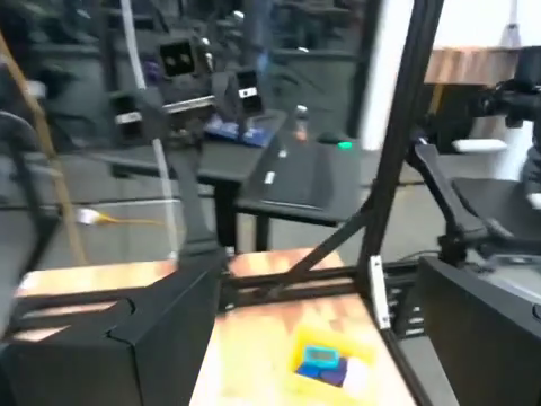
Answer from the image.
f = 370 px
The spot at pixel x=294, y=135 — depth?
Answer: 1.538 m
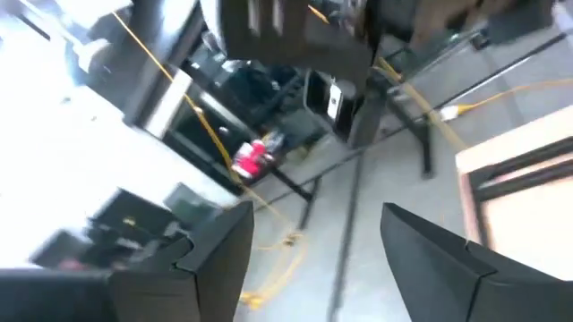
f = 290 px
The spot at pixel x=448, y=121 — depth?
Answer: 2.341 m
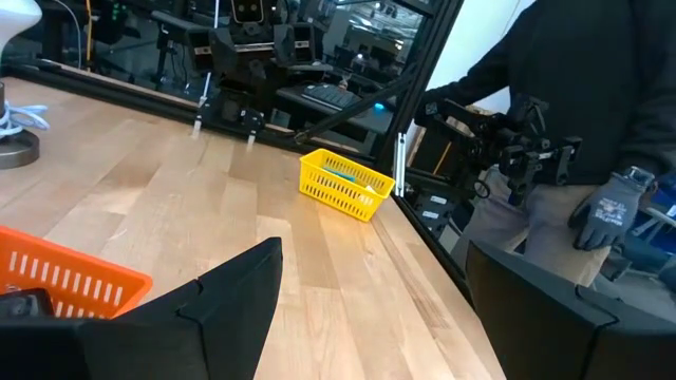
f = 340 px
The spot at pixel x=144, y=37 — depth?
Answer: 2.837 m
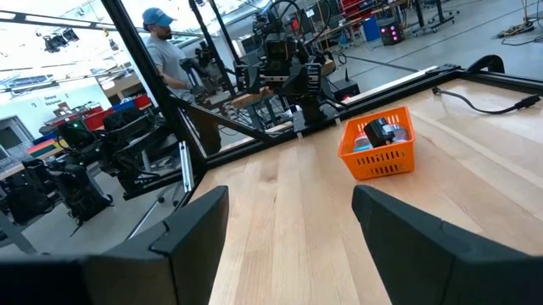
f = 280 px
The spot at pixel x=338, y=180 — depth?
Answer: 0.472 m
